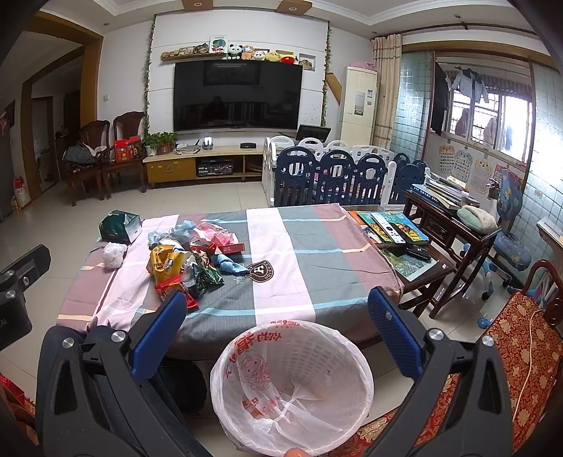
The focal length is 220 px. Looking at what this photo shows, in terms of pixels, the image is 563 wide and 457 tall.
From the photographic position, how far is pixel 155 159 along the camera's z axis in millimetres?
2142

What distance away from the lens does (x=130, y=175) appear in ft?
8.068

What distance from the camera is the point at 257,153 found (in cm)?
245.1

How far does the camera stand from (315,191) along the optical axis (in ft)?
6.287

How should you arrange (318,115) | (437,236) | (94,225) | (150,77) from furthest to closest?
1. (318,115)
2. (150,77)
3. (94,225)
4. (437,236)

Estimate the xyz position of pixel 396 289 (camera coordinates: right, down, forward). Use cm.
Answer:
(31.9, 16.9, 51.4)

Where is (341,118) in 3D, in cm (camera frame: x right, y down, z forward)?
(85.6, -149.1, 261.5)

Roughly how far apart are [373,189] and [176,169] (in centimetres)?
219.1

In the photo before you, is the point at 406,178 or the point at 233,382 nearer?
the point at 233,382

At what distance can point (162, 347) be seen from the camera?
0.083 meters

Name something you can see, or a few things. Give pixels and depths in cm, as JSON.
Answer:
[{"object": "side table", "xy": [431, 273], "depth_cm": 57.9}, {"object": "white wastebasket", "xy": [292, 387], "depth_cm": 45.2}, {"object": "counter", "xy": [317, 260], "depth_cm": 61.6}]

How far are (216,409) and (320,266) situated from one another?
451 millimetres

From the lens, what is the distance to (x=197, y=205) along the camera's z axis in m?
2.011

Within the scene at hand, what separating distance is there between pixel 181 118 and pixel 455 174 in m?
4.226

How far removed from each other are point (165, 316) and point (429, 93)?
3.146m

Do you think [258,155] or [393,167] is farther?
[258,155]

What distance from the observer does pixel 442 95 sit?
78.25 inches

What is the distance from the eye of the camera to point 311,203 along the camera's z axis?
6.475 feet
